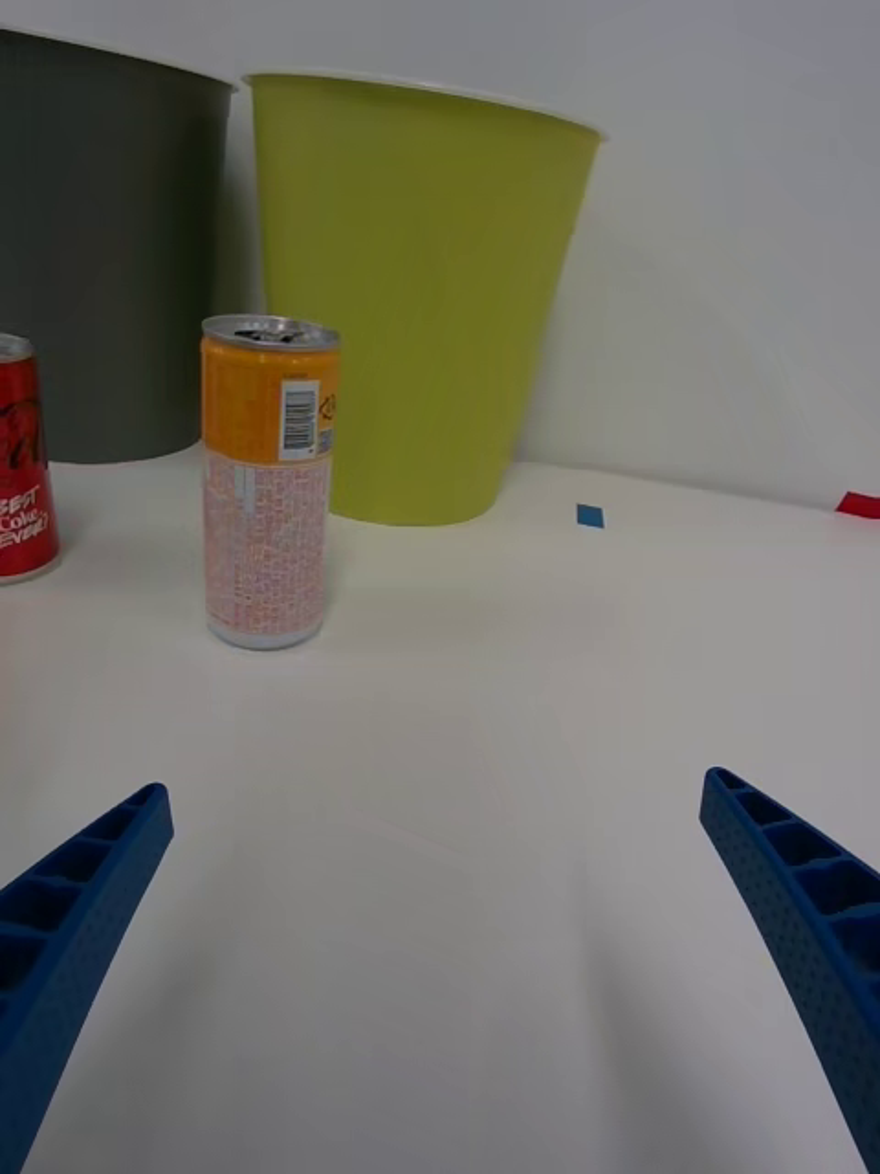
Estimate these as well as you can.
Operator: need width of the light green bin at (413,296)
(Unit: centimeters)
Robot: Somewhere near 17.1 cm.
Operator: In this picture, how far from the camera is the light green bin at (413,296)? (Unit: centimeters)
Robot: I'd say 37.9 cm.
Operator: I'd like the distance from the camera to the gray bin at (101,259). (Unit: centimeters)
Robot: 41.0 cm, roughly.
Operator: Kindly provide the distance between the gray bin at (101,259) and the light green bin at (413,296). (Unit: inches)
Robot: My estimate is 7.3 in.
